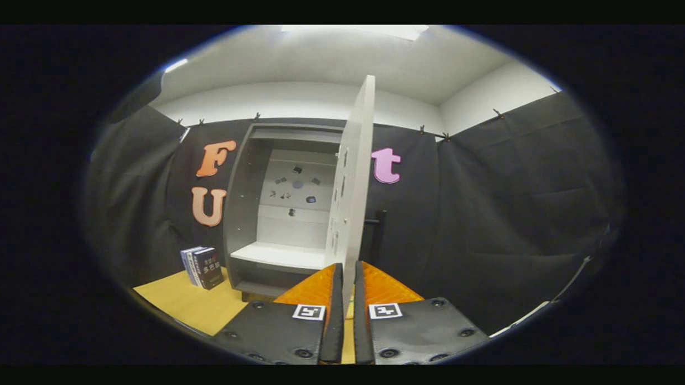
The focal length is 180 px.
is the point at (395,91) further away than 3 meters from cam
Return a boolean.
False
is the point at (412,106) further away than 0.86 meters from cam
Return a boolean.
True
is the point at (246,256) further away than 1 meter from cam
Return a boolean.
False
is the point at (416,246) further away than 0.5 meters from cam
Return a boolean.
True
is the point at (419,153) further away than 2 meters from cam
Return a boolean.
False
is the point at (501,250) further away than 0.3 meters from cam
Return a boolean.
True
